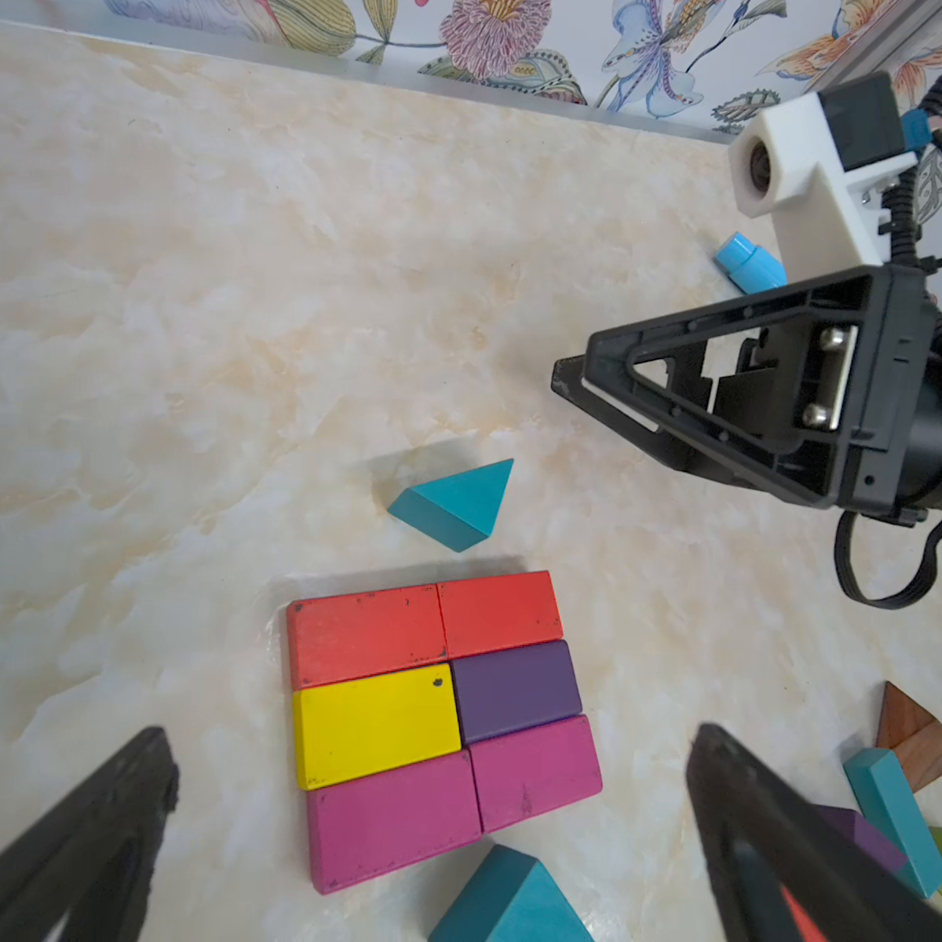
distance camera the rectangle located at (x=383, y=716)
Give it in cm. Answer: Around 19.5cm
How long do you think the rectangle located at (x=383, y=716) is (cm)? Answer: Around 6.1cm
